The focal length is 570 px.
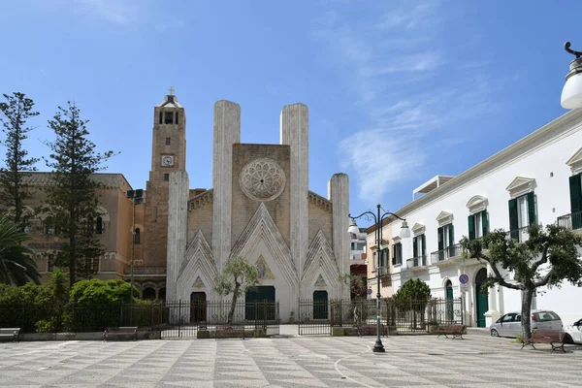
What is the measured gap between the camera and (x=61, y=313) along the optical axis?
2634 cm

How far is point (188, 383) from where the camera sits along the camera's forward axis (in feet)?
37.3

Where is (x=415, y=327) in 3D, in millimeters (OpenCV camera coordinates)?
(6359, 6805, 29016)

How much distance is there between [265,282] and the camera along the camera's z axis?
41.1 m

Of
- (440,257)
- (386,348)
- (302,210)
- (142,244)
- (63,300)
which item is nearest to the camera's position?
(386,348)

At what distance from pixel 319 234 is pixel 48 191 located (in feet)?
66.8

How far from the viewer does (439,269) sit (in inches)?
1428

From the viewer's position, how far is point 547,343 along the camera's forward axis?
63.0 ft

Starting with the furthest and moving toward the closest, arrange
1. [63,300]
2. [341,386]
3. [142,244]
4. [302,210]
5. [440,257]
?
1. [142,244]
2. [302,210]
3. [440,257]
4. [63,300]
5. [341,386]

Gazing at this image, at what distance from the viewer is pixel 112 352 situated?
1878cm

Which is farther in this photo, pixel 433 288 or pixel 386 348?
pixel 433 288

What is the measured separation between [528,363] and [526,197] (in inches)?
532

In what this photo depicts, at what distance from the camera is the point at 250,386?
11.0 metres

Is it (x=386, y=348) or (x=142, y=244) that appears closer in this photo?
(x=386, y=348)

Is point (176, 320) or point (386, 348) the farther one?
point (176, 320)

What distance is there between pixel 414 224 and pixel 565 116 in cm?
1839

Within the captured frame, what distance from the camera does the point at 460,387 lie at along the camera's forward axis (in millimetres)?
10836

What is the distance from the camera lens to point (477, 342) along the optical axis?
2244 cm

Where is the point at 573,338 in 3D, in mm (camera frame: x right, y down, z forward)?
(10122, 5157, 20359)

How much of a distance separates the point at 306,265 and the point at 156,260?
1571cm

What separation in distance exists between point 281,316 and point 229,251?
5.99 m

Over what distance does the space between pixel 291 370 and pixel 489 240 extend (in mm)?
10962

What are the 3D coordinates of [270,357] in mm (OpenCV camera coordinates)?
(-620, 4859, 16906)
